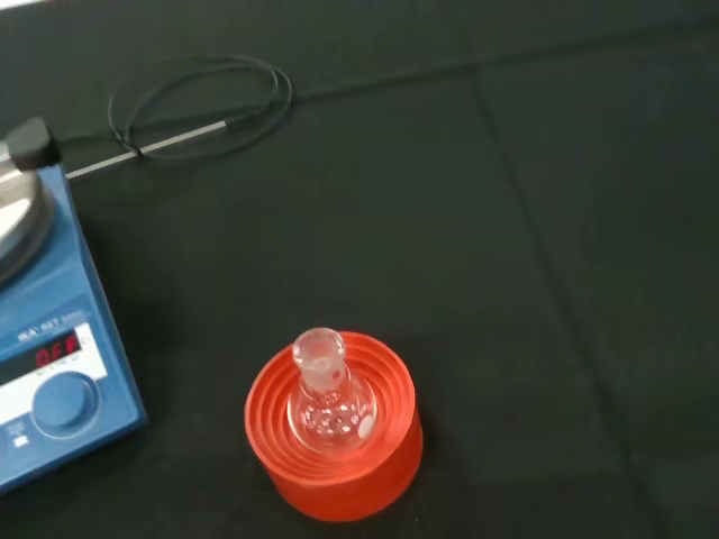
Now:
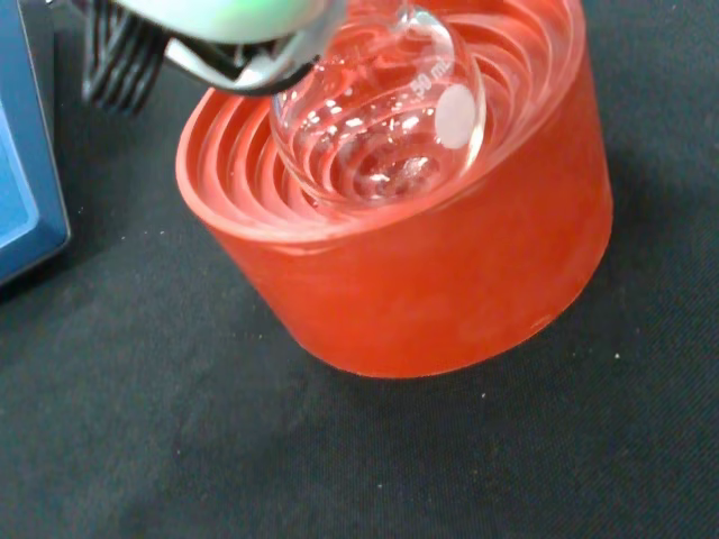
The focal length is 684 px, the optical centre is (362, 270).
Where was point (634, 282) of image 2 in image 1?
[427, 484]
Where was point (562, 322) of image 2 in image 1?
[399, 500]
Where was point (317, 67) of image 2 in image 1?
[314, 402]
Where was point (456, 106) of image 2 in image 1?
[367, 421]
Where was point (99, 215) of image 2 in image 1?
[153, 397]
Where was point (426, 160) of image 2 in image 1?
[353, 438]
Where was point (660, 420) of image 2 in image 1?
out of view
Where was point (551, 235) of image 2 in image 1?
[398, 474]
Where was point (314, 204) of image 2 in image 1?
[301, 444]
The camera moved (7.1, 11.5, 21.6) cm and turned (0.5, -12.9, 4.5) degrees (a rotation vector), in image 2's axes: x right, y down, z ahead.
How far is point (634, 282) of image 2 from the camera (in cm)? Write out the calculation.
Same point in image 1: (427, 484)
Lens distortion: small
With the camera's turn undone = (427, 484) rotated by (-0.5, 12.9, -4.5) degrees = (607, 489)
Disparity in y = 489 - 282 = 207 px
Pixels from centre = 489 - 270 = 219 px
Depth = (focal length * move down - pixels from centre * move ahead) / disparity = (684 * 11.5 - 219 * 21.6) / 207 = (7866 - 4730.4) / 207 = 3135.6 / 207 = 15.1 cm
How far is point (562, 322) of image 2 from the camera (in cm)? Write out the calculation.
Same point in image 1: (399, 500)
Lens distortion: small
With the camera's turn undone = (399, 500) rotated by (-0.5, 12.9, -4.5) degrees = (578, 506)
Disparity in y = 506 - 322 = 184 px
Pixels from centre = 506 - 270 = 236 px
Depth = (focal length * move down - pixels from centre * move ahead) / disparity = (684 * 11.5 - 236 * 21.6) / 184 = (7866 - 5097.6) / 184 = 2768.4 / 184 = 15.0 cm
